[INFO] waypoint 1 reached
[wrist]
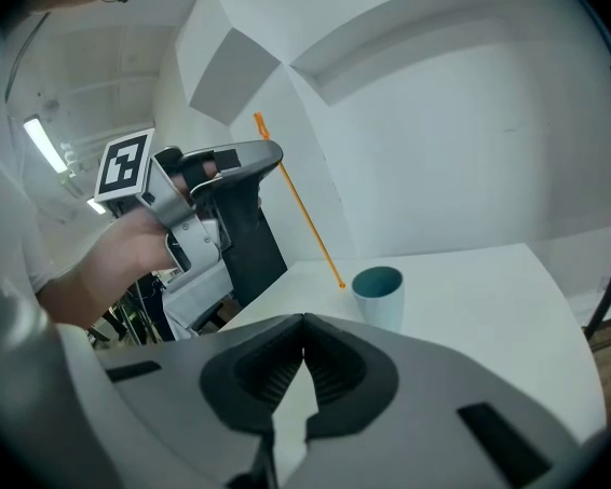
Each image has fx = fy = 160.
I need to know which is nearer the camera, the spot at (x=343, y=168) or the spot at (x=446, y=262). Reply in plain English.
Measured from the camera, the closer of the spot at (x=343, y=168) and the spot at (x=446, y=262) is the spot at (x=446, y=262).

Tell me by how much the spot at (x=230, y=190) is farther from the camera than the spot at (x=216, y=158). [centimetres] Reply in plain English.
The range offset of the spot at (x=230, y=190) beyond the spot at (x=216, y=158) is 4.4 centimeters.

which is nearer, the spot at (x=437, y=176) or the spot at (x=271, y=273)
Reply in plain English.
Looking at the spot at (x=437, y=176) and the spot at (x=271, y=273), the camera sits closer to the spot at (x=437, y=176).

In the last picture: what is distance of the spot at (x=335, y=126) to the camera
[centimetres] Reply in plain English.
Judging by eye, the spot at (x=335, y=126) is 54.0 centimeters from the camera.

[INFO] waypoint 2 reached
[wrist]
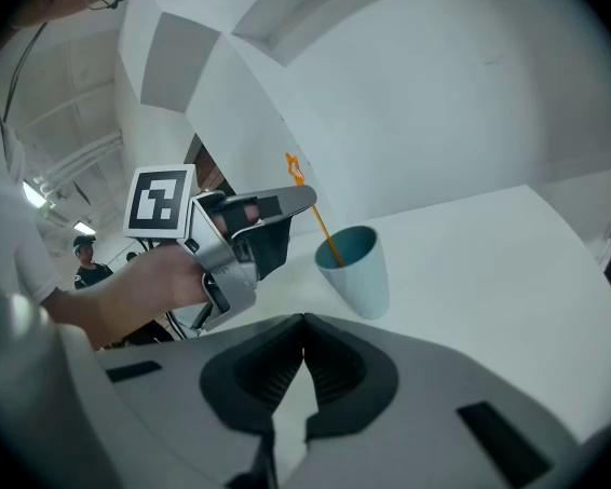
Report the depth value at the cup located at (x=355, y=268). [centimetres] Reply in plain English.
Seen from the camera, the cup located at (x=355, y=268) lies at a depth of 15.8 centimeters.

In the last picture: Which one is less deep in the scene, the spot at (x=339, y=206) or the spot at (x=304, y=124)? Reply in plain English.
Comparing the spot at (x=339, y=206) with the spot at (x=304, y=124), the nearer to the camera is the spot at (x=304, y=124).

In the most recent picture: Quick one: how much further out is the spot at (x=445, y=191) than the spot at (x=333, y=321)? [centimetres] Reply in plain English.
The spot at (x=445, y=191) sits deeper in the scene than the spot at (x=333, y=321), by 24.5 centimeters.

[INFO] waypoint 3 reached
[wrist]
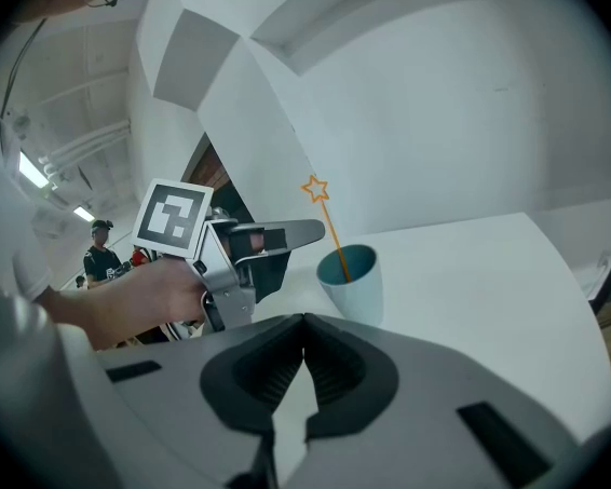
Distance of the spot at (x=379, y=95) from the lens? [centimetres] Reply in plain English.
The photo places the spot at (x=379, y=95) at a depth of 28.3 centimeters.

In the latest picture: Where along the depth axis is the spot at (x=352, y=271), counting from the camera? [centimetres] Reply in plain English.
Along the camera's viewing axis, the spot at (x=352, y=271) is 24.2 centimeters out.

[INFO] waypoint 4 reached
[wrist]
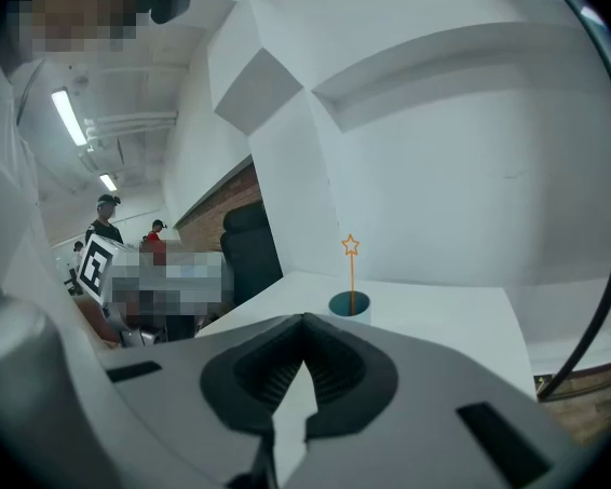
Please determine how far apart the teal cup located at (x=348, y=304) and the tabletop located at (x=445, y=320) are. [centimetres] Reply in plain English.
From the teal cup located at (x=348, y=304) to the tabletop located at (x=445, y=320) it is 23.9 centimeters.

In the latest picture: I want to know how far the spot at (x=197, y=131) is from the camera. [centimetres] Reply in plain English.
The camera sees the spot at (x=197, y=131) at a depth of 123.0 centimeters.

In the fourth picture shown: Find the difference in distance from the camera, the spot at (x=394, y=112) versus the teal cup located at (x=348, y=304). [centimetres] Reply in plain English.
Subtracting the depth of the teal cup located at (x=348, y=304) from that of the spot at (x=394, y=112) gives 11.4 centimeters.

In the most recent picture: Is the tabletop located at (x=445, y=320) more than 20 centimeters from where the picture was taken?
yes

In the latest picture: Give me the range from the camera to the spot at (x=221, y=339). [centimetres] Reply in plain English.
The spot at (x=221, y=339) lies at roughly 7.0 centimeters from the camera.

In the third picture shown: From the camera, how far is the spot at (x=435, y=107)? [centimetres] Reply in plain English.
Along the camera's viewing axis, the spot at (x=435, y=107) is 23.9 centimeters out.

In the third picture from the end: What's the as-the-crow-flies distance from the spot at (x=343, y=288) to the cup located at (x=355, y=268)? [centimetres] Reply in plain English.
The distance separating the spot at (x=343, y=288) and the cup located at (x=355, y=268) is roughly 3.6 centimeters.

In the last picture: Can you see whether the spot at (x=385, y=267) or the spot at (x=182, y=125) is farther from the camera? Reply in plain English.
Given the spot at (x=385, y=267) and the spot at (x=182, y=125), the farther one from the lens is the spot at (x=182, y=125).

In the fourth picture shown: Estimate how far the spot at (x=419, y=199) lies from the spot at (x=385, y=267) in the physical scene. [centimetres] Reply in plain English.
The distance separating the spot at (x=385, y=267) and the spot at (x=419, y=199) is roughly 32.1 centimeters.

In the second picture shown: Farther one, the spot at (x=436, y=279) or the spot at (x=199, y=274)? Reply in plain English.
For the spot at (x=436, y=279) versus the spot at (x=199, y=274), the deeper object is the spot at (x=436, y=279).

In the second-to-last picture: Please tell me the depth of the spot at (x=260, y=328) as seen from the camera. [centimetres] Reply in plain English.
The spot at (x=260, y=328) sits 8.5 centimeters from the camera.

